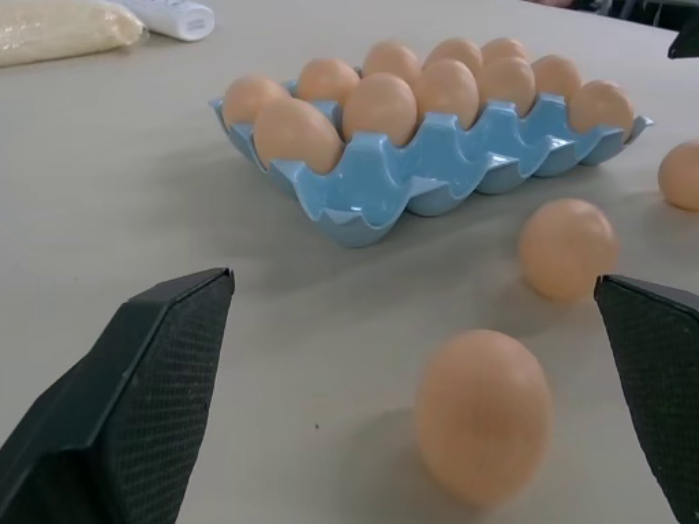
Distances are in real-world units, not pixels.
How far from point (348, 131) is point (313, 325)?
109mm

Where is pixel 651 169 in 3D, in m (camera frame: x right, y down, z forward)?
(0.186, -0.057, 0.319)

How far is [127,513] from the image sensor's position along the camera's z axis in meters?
0.064

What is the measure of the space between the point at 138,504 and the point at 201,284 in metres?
0.035

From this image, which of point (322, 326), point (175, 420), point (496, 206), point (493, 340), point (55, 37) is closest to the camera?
point (175, 420)

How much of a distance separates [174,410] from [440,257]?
0.573ft

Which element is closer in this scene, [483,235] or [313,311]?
[313,311]

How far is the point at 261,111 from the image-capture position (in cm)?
26.5

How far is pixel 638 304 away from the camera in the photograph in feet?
0.282

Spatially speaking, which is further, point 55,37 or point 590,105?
point 55,37

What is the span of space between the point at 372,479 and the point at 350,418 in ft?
0.068

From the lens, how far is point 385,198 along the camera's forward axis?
0.785 ft

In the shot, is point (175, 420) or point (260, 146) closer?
point (175, 420)

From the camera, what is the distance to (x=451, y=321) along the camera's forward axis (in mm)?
201

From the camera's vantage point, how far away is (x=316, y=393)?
0.555 feet

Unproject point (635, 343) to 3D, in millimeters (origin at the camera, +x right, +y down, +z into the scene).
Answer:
(48, 14, 87)

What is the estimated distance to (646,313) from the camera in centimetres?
8.3

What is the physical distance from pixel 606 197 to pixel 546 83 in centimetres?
7.8

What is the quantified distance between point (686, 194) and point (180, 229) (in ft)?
0.853

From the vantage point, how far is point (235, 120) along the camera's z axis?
0.925 feet

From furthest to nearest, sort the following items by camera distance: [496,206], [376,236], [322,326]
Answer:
[496,206] > [376,236] > [322,326]

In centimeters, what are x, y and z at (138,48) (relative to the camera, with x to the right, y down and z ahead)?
(-17.7, -18.1, 45.7)

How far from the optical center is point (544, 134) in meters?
0.290
